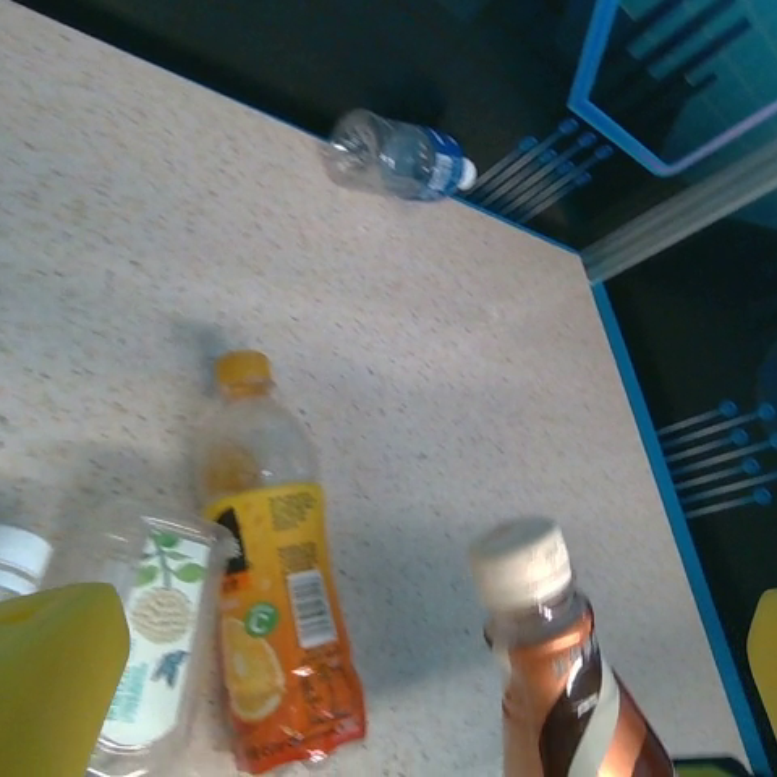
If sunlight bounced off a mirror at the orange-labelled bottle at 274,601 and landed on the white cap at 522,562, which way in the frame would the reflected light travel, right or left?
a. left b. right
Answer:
b
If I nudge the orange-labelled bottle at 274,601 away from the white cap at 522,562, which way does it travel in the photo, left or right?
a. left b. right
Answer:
a
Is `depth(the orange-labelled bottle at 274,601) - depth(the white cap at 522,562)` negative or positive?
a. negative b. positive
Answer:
b
